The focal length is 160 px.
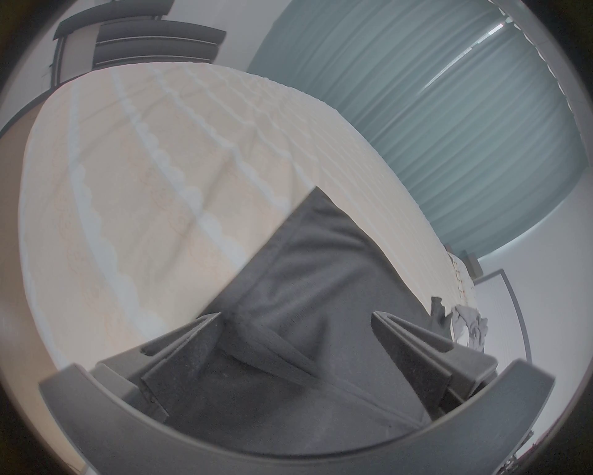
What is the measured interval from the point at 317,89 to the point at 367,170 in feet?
4.433

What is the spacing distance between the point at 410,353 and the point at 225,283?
116 millimetres

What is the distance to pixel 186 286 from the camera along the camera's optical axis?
9.0 centimetres

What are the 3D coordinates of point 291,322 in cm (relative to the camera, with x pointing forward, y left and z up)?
(11.4, 0.3, -6.4)

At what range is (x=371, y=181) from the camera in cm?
44.1

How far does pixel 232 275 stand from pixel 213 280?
14 mm

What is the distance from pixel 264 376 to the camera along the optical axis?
0.084 meters

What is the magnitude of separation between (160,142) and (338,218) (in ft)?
0.741

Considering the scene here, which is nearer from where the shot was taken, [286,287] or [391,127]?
[286,287]

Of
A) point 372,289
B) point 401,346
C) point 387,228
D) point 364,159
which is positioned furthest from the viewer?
point 364,159

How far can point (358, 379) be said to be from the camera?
0.117 meters

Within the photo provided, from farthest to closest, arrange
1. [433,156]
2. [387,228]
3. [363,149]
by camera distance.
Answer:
[433,156], [363,149], [387,228]

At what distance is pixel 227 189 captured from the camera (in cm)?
14.2

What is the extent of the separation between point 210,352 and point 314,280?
10.1 cm

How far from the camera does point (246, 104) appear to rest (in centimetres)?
24.9

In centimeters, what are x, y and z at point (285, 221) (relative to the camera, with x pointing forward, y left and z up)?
(15.9, 0.9, 1.6)

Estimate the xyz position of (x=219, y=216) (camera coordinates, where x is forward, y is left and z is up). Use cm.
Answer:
(12.5, 6.3, 1.8)

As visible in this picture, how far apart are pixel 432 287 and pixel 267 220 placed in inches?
20.72

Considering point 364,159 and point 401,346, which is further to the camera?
point 364,159

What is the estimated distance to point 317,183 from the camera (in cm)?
23.8

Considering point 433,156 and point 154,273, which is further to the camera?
point 433,156

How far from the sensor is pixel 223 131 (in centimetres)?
17.5

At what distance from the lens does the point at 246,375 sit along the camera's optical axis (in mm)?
79
